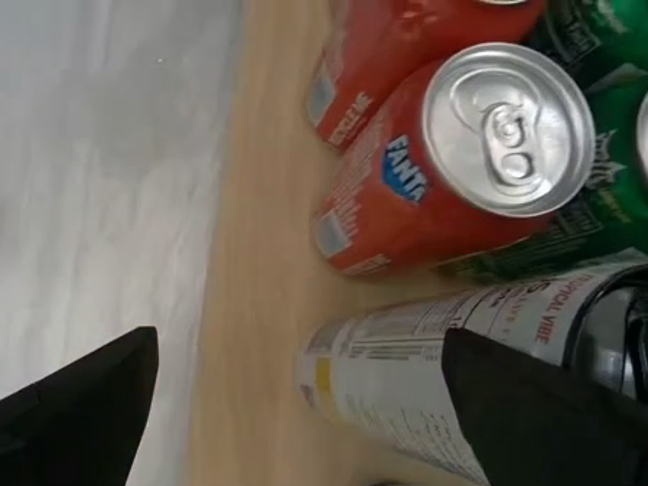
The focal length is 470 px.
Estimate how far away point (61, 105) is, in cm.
29.4
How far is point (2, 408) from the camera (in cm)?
6.6
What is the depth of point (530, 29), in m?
0.158
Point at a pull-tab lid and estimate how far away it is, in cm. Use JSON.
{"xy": [507, 117], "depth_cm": 13.9}
